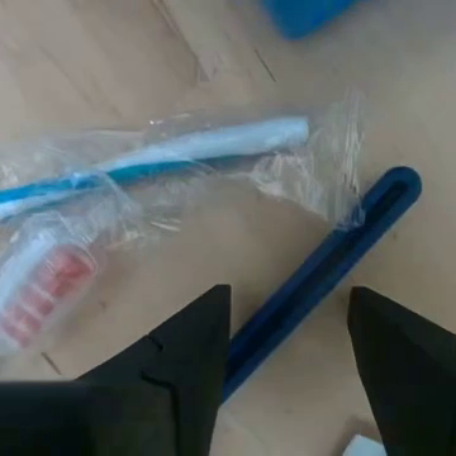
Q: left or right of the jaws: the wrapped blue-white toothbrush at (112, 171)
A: left
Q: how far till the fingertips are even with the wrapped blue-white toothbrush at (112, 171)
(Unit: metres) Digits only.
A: 0.012
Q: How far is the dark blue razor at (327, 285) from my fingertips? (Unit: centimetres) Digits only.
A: 0.9
